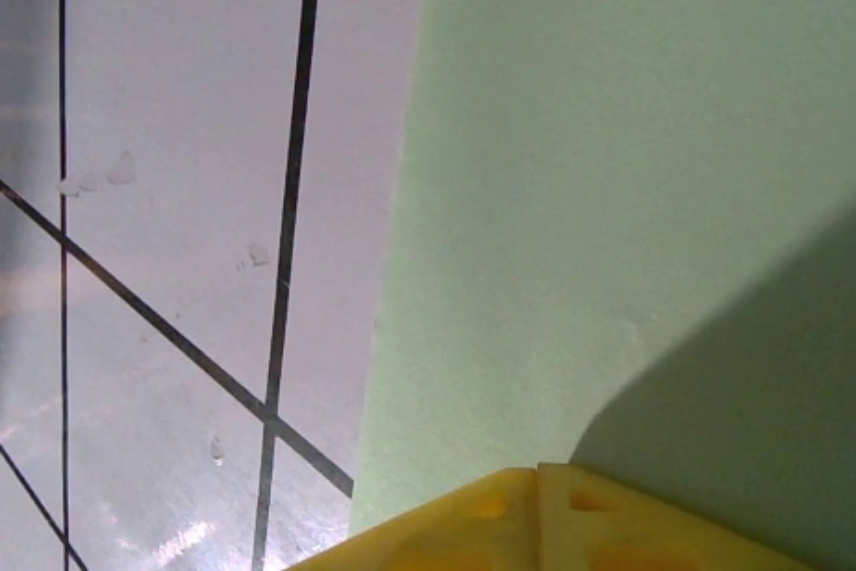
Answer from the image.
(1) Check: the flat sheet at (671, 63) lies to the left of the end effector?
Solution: No
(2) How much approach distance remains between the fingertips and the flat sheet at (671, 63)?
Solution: That'd be 8 mm.
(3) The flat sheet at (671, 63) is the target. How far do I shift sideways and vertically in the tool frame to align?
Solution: Move 14 mm right and 54 mm up.
